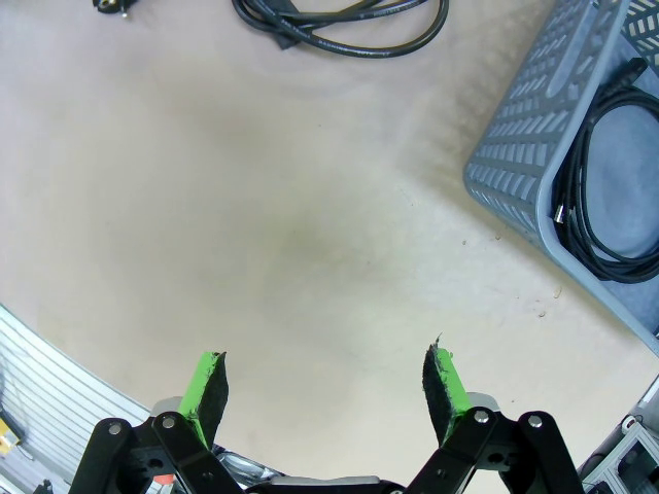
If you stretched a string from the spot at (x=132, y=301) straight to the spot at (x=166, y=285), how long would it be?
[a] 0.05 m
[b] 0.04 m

b

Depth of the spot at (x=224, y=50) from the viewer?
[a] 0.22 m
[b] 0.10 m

a

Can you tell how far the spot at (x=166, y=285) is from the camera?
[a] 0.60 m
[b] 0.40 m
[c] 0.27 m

c

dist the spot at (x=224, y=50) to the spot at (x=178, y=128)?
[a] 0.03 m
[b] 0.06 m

b

